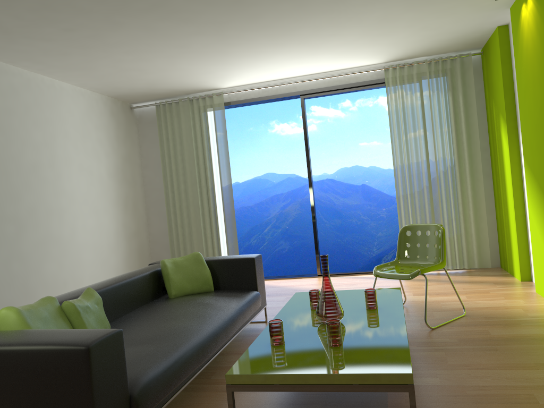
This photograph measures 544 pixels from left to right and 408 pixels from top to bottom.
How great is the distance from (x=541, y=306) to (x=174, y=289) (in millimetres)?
3025

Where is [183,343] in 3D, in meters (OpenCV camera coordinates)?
(-0.49, 0.78, 2.62)

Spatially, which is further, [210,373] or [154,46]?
[154,46]

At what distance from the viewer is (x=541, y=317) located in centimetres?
360

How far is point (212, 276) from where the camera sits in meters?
4.12

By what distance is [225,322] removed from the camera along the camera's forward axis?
10.2ft

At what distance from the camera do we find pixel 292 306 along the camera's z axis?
3278mm

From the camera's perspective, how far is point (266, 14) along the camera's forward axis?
3925 mm

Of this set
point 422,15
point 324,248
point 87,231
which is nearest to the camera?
point 422,15

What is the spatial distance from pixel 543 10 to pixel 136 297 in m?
3.72

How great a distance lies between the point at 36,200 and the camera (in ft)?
15.5

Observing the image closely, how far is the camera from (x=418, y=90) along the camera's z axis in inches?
226

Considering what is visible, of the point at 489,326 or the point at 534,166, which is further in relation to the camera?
the point at 534,166

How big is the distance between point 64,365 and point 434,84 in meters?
5.20

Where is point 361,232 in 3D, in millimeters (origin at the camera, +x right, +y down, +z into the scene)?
(2323, 751, 12228)

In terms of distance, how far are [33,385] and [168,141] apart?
16.5 feet

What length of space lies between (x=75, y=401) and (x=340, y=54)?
14.8 feet

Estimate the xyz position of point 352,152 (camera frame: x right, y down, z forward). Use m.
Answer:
(2.09, -1.34, 12.21)

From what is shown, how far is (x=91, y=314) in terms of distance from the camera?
2753 millimetres

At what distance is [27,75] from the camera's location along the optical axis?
476 cm

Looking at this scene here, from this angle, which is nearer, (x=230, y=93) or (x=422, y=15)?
(x=422, y=15)

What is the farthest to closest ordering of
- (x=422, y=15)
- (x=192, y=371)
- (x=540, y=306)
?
(x=422, y=15), (x=540, y=306), (x=192, y=371)

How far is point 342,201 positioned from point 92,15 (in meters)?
9.37
